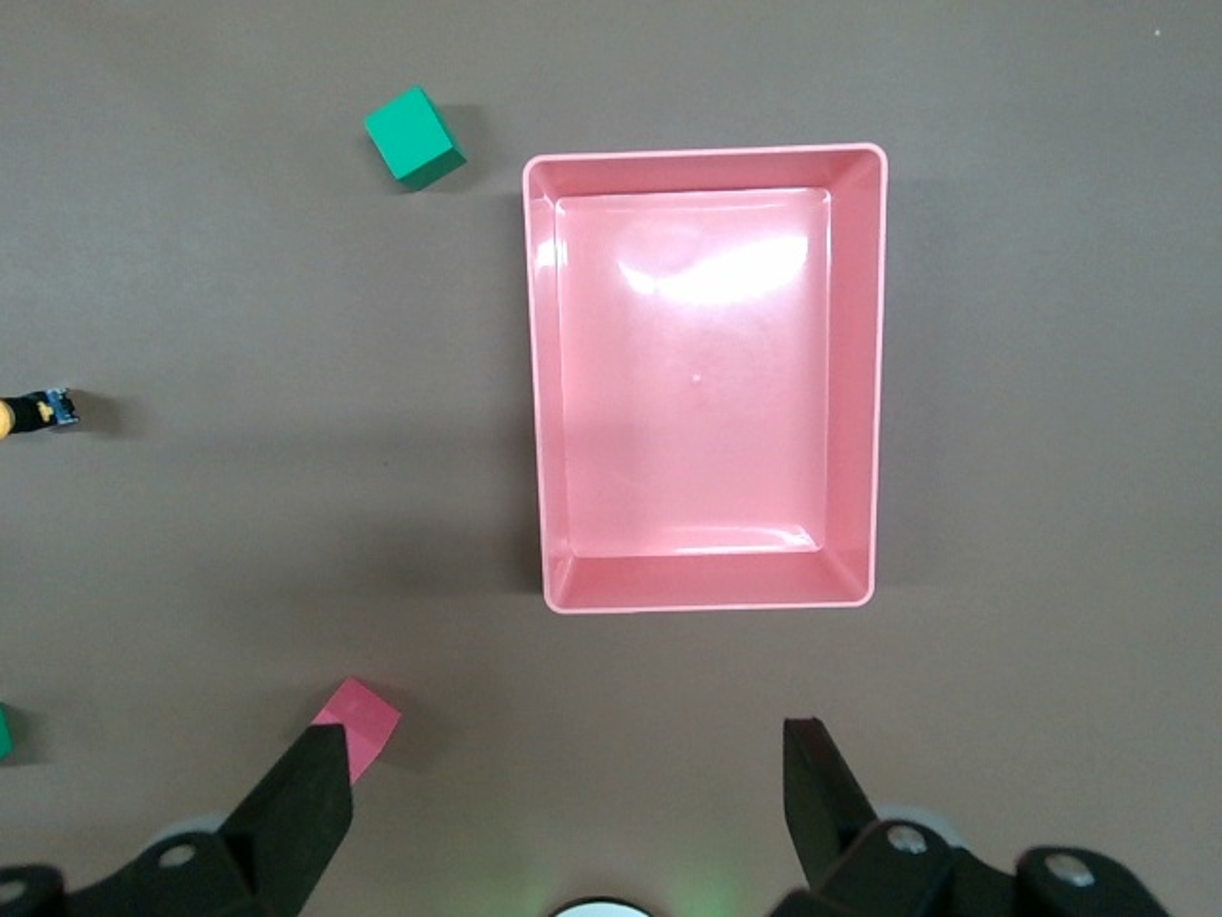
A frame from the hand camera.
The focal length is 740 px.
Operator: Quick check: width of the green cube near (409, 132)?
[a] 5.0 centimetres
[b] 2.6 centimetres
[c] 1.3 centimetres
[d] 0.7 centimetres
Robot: a
